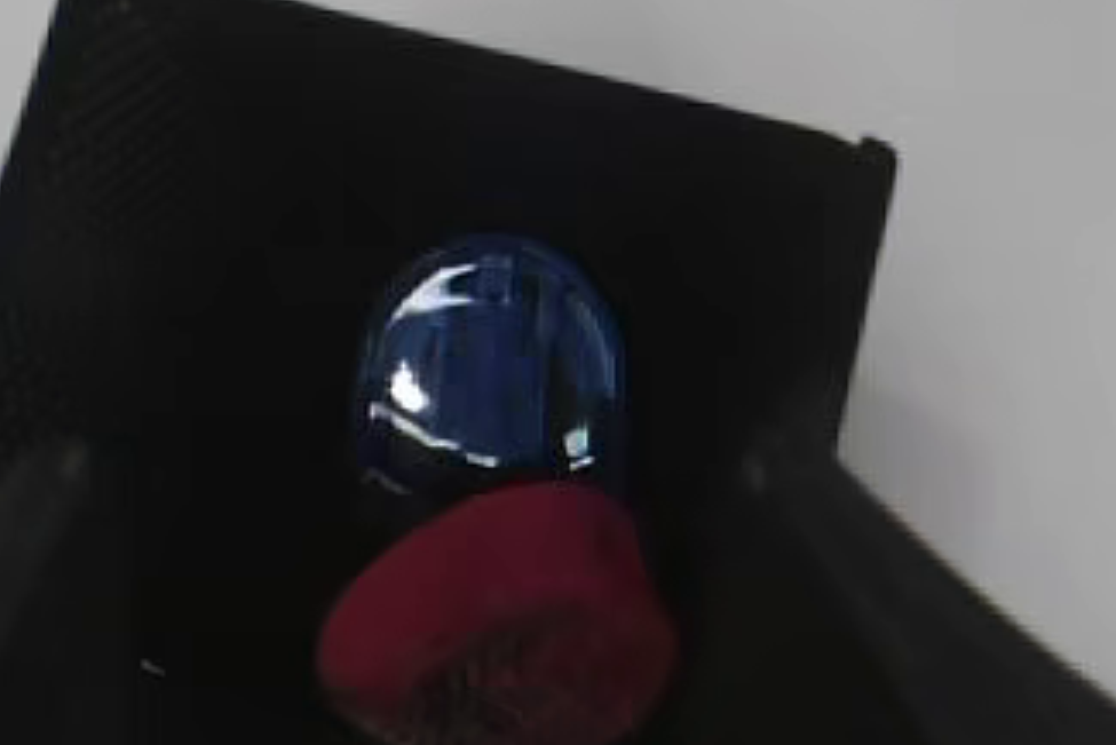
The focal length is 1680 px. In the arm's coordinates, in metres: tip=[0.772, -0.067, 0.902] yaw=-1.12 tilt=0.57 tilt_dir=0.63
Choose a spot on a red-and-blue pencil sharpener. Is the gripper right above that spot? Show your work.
Red-and-blue pencil sharpener: at (489, 561)
Going straight down, the gripper lands at: (408, 477)
Offset right in the image ≈ 0.007 m
Offset up in the image ≈ -0.004 m
Image right, in the arm's axes = (cos(yaw), sin(yaw)) = (cos(-1.12), sin(-1.12)) = (0.436, -0.900)
Image up, in the arm's axes = (-sin(yaw), cos(yaw)) = (0.900, 0.436)
Move = offset right · image right + offset up · image up = 0.007 · (0.436, -0.900) + (-0.004) · (0.900, 0.436) = (-0.001, -0.008) m
New position = tip + move = (0.772, -0.067) + (-0.001, -0.008) = (0.771, -0.075) m
Length of the move = √((-0.001)² + (-0.008)²) = 0.008 m
Lined up (within 0.02 m)? 0.008 < 0.02, so yes
